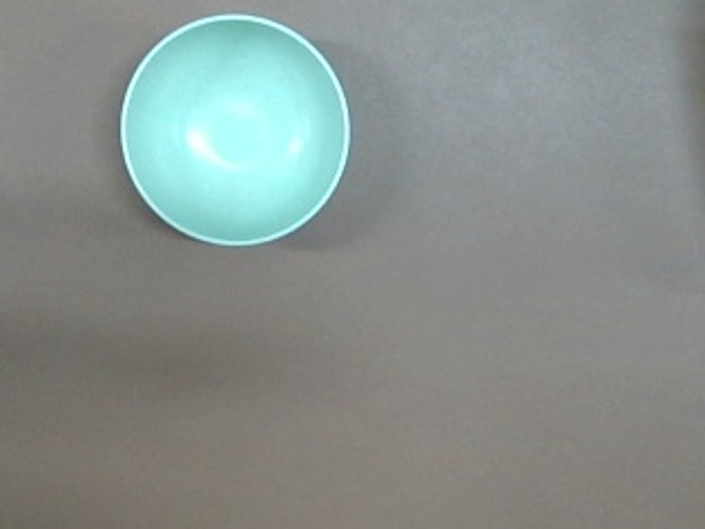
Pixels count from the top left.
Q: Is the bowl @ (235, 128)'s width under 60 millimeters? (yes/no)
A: no
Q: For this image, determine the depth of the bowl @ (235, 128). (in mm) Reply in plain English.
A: Estimated at 555 millimeters.
